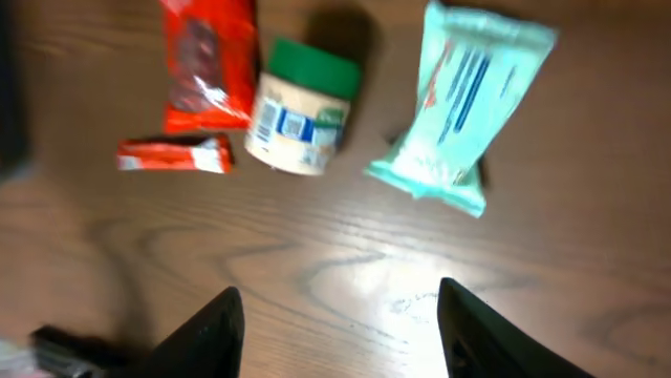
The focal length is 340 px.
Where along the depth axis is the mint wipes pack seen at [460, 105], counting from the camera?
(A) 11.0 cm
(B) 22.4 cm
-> (B) 22.4 cm
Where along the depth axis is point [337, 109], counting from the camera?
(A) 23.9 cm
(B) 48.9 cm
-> (A) 23.9 cm
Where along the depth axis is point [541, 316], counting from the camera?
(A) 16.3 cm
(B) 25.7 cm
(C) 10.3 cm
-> (B) 25.7 cm
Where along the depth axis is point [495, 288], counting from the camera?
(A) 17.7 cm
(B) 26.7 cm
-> (B) 26.7 cm
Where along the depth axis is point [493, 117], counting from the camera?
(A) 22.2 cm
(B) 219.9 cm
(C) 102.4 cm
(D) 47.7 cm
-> (A) 22.2 cm
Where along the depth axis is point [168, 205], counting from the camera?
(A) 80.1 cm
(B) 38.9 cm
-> (B) 38.9 cm
